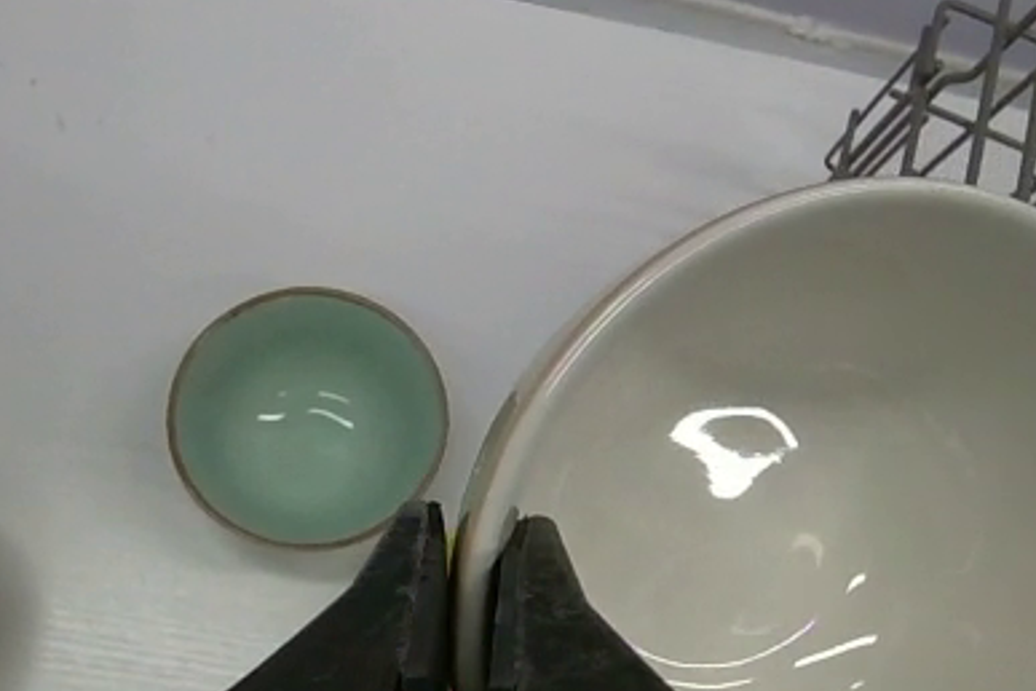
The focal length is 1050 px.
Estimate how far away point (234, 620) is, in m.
0.484
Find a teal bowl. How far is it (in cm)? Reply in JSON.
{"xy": [306, 400], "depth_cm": 49.8}
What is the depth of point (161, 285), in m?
0.526
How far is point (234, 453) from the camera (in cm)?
48.2
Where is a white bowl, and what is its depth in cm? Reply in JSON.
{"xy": [879, 459], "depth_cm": 18.0}
